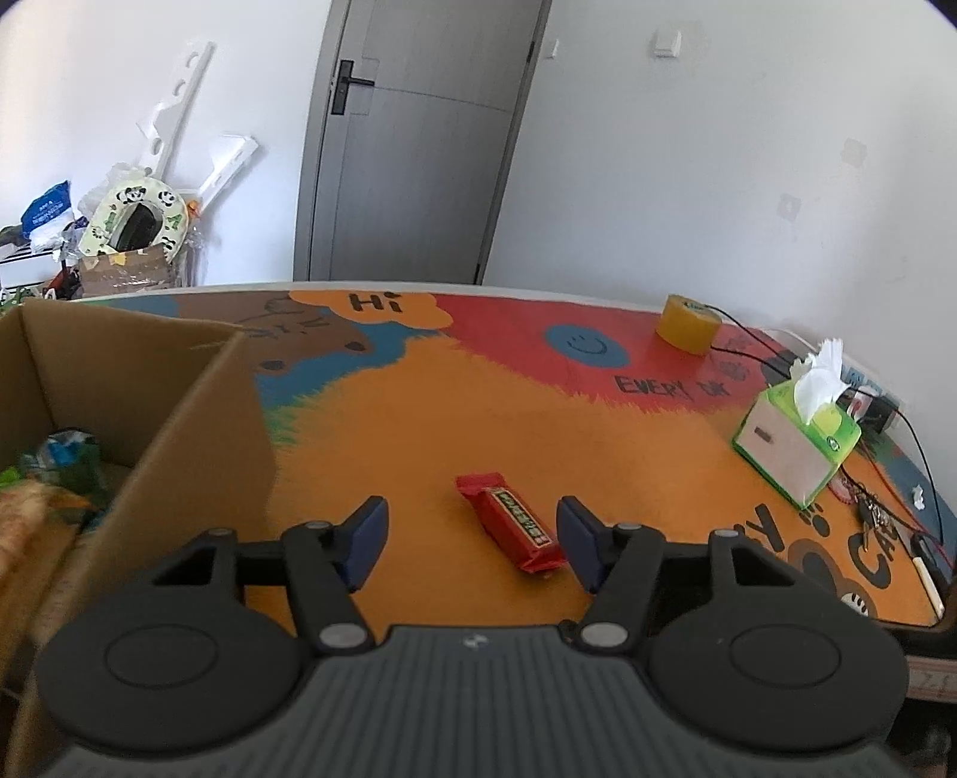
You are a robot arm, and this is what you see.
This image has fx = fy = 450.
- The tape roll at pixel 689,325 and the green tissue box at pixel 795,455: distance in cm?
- Around 24.8 cm
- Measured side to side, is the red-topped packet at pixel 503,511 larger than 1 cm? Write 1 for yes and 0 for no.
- 1
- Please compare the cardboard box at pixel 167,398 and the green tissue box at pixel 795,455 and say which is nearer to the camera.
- The cardboard box
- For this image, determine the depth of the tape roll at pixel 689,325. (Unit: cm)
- Around 50.4 cm
